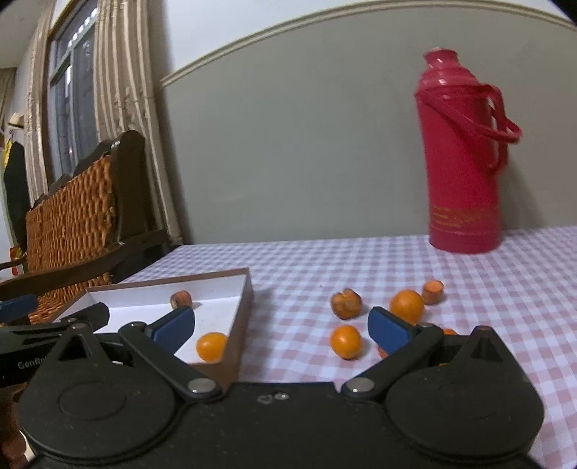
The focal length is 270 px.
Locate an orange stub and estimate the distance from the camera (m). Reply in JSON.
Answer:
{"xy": [433, 291], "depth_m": 0.273}

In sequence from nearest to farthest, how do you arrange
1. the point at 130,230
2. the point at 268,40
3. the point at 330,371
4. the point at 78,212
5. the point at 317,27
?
1. the point at 330,371
2. the point at 317,27
3. the point at 268,40
4. the point at 130,230
5. the point at 78,212

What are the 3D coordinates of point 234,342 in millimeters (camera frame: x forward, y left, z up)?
(244, 46, -93)

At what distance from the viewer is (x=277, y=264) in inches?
20.12

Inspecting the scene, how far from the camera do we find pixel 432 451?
33 millimetres

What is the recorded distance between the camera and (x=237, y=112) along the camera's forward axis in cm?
63.8

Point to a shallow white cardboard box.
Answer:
[238, 289]

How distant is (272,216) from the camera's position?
2.256 ft

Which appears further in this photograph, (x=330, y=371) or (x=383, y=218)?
(x=383, y=218)

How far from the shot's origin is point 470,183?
0.350 meters

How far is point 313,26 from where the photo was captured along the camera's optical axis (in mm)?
484

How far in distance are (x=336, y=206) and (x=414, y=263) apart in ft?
0.845

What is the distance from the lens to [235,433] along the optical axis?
0.138ft

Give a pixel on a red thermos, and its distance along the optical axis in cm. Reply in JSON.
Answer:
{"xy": [463, 155], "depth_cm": 34.0}

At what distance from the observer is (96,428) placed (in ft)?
0.112

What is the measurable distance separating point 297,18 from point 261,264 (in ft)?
1.980

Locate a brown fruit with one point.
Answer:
(181, 298)

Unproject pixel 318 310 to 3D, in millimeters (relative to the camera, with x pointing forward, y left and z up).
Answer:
(332, -46, -83)

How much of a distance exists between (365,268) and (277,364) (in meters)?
0.241

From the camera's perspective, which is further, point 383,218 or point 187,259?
point 187,259

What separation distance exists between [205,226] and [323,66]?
1.833 feet
